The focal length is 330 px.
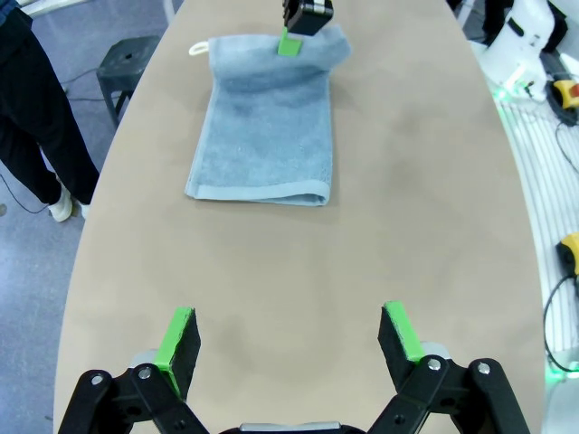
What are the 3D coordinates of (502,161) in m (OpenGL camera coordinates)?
(0.322, 0.092, -0.417)

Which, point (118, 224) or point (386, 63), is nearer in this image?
point (118, 224)

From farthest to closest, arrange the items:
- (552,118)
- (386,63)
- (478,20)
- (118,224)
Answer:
(478,20) → (552,118) → (386,63) → (118,224)

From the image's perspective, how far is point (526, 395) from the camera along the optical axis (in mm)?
285

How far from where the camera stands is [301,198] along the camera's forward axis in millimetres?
374

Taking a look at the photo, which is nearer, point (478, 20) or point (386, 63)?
point (386, 63)

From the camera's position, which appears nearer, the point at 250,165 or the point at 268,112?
the point at 250,165

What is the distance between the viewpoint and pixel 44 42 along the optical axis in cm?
184.2

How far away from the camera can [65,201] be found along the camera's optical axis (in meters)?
1.253

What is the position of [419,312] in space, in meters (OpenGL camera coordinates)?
(0.142, -0.098, -0.329)

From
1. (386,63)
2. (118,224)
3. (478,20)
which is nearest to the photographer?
(118,224)

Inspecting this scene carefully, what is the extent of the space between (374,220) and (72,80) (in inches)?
85.58

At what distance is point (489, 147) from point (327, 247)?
307 millimetres

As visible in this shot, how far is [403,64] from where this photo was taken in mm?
486

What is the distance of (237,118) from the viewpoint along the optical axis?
1.373ft

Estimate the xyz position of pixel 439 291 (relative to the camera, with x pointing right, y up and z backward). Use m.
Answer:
(0.169, -0.078, -0.339)

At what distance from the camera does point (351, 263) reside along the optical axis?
349 millimetres

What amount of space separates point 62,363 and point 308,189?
0.354 m

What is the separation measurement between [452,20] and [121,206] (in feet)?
2.446

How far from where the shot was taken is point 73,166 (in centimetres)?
101.0

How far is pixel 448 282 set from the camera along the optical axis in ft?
1.126

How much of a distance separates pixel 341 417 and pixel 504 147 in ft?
1.464

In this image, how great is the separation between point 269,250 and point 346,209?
10.2 cm
